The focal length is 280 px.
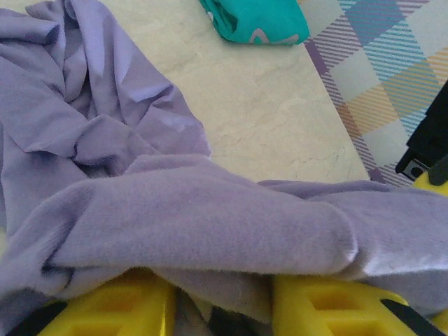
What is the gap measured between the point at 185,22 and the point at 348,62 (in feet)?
1.312

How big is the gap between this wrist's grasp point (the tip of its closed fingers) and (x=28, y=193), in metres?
0.201

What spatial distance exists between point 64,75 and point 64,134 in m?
0.082

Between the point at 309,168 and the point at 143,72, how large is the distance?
319 mm

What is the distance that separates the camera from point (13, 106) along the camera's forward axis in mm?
226

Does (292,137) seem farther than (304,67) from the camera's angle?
No

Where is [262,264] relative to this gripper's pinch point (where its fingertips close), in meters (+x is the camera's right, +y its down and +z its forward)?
(0.008, -0.015, -0.036)

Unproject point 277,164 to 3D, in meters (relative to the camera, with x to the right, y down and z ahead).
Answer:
(0.093, -0.007, 0.446)

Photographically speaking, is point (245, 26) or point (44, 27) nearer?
point (44, 27)

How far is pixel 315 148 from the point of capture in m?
0.517

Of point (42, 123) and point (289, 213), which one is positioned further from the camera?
point (42, 123)

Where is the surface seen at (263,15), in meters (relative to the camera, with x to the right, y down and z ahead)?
(0.074, -0.259, 0.461)

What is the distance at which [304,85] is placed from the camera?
56.3 centimetres

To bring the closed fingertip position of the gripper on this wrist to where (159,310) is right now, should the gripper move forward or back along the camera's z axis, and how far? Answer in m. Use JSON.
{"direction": "back", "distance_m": 0.026}

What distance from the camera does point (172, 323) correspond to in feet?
0.255

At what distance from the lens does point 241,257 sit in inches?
2.21

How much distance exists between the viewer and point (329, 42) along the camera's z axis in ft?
2.110

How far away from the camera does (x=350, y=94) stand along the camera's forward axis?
0.645 m

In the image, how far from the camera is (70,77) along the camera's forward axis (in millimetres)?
276

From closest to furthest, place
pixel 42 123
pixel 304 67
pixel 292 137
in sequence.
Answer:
1. pixel 42 123
2. pixel 292 137
3. pixel 304 67

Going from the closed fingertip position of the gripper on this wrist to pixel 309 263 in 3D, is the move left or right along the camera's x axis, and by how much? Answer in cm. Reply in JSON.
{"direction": "right", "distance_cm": 1.8}

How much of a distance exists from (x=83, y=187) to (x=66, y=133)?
0.202 meters

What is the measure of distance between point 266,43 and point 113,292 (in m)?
0.550

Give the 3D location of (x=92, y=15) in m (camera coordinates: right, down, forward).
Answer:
(-0.138, -0.166, 0.293)

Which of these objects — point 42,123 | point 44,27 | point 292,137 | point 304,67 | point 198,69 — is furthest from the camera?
point 304,67

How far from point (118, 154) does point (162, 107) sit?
114 millimetres

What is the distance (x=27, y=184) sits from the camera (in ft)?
0.725
